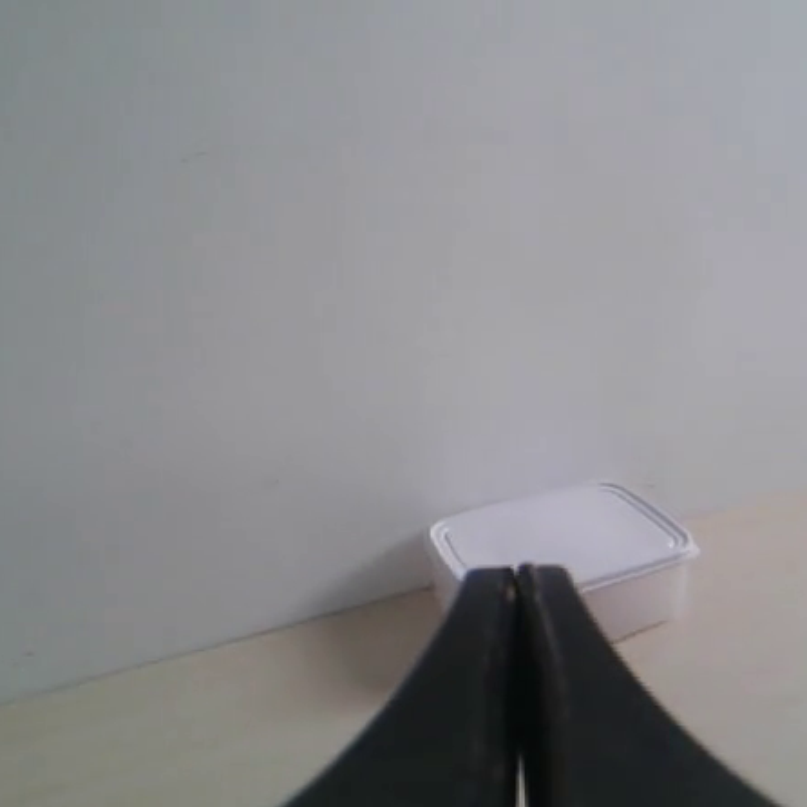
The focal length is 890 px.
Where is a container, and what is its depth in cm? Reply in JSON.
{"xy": [574, 545], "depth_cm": 66.1}
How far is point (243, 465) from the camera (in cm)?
61.7
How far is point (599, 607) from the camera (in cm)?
63.3
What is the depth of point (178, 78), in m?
0.509
